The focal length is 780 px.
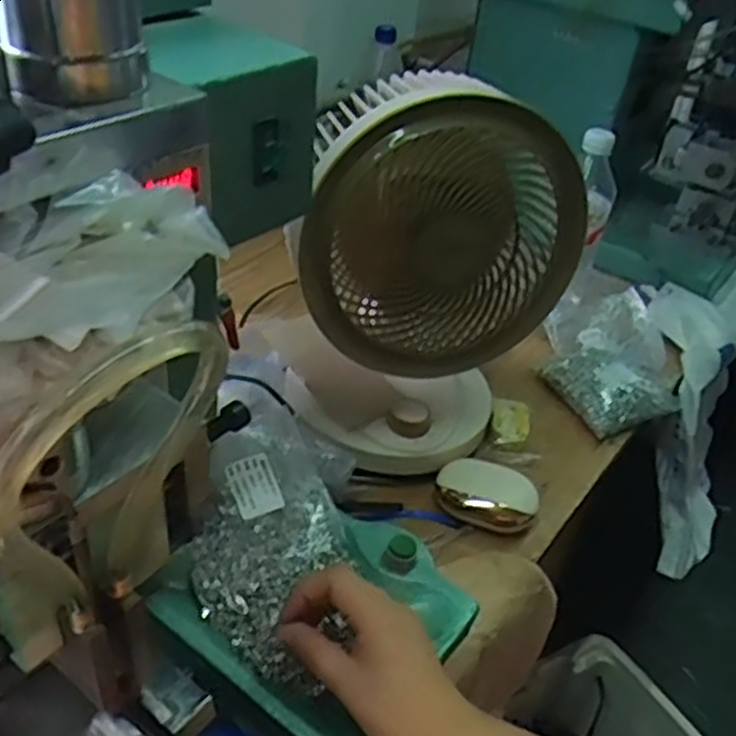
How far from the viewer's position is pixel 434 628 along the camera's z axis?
20.12 inches

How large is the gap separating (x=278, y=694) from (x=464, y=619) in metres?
0.13

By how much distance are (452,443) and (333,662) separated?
305 millimetres

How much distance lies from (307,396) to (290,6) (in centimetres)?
75.3

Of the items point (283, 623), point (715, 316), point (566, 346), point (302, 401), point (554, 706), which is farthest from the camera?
point (554, 706)

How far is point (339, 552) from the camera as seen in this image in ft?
1.79

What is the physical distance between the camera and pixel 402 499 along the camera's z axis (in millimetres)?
683

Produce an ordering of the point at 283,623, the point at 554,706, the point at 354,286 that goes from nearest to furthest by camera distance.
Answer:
the point at 283,623 < the point at 354,286 < the point at 554,706

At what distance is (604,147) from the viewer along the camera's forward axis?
2.771 feet

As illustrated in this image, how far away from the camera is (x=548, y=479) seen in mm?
725

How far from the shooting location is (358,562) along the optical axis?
541 mm

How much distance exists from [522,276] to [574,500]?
0.731ft

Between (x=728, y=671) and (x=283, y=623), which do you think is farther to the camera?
(x=728, y=671)

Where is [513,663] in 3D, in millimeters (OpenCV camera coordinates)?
(125, 254, 673)

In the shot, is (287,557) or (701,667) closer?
(287,557)

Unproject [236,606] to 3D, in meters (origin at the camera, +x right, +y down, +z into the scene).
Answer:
(-0.084, 0.152, 0.497)

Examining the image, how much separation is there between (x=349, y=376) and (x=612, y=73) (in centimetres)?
55.7

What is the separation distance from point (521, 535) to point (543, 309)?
0.637 ft

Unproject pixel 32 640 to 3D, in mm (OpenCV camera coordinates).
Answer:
(-118, 96, 275)

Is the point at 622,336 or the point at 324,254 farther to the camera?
the point at 622,336

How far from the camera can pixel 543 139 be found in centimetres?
57.8

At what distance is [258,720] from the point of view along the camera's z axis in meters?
0.46

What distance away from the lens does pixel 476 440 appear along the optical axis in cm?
72.2
